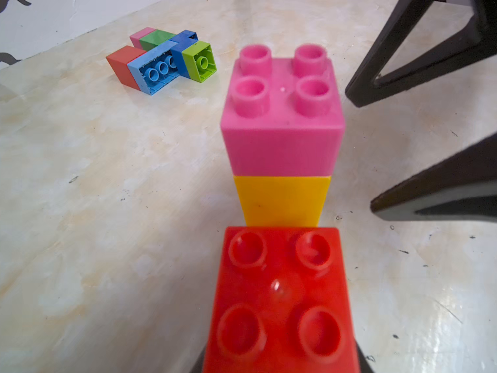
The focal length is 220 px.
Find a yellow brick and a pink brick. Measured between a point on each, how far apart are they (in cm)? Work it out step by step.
Yellow brick: pixel (281, 200), depth ≈ 8.2 cm
Pink brick: pixel (282, 112), depth ≈ 5.9 cm
Gap in the image plane ≈ 2.3 cm
Depth gap = 8.2 - 5.9 = 2.3 cm
Distance = √(gap in the image plane² + depth gap²) = √(2.3² + 2.3²) = 3.3 cm
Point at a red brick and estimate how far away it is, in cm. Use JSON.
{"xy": [281, 307], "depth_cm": 5.7}
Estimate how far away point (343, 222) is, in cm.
16.7
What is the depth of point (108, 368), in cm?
12.3
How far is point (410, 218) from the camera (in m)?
0.092
